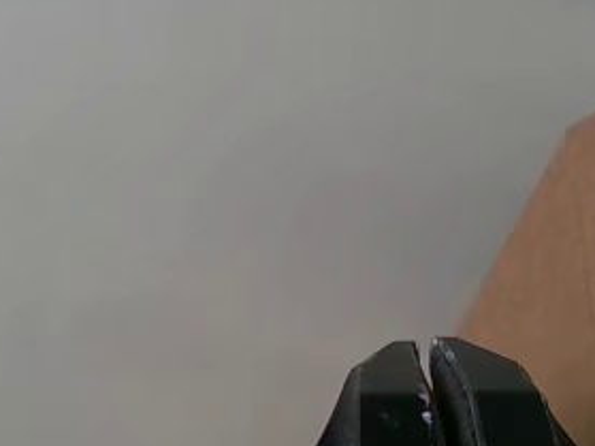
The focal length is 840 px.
Query: Is pixel column 589, row 133 farther from the camera than pixel column 88, row 304? Answer in JSON.
Result: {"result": false}
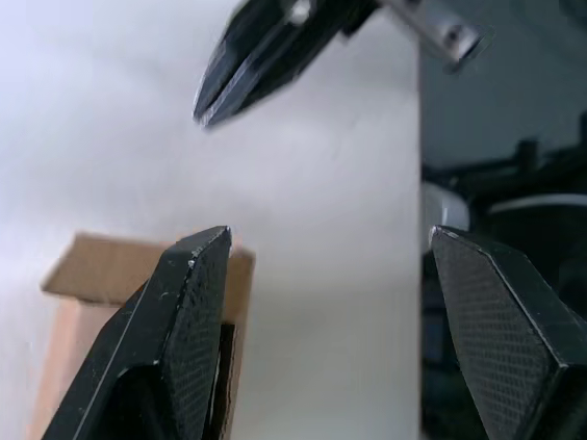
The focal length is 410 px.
Query: Is pixel column 54, row 274 farther from the camera than pixel column 103, row 382? Answer in JSON.
Result: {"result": true}
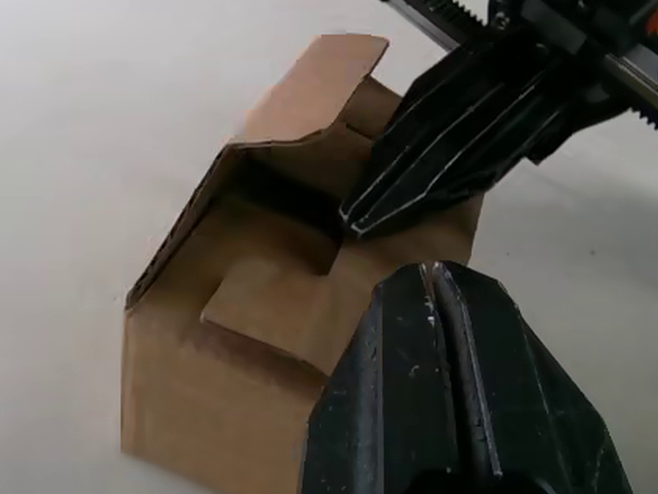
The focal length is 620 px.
Query: Is pixel column 354, row 145 farther from the camera than pixel column 278, row 374? Answer in JSON.
Result: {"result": true}
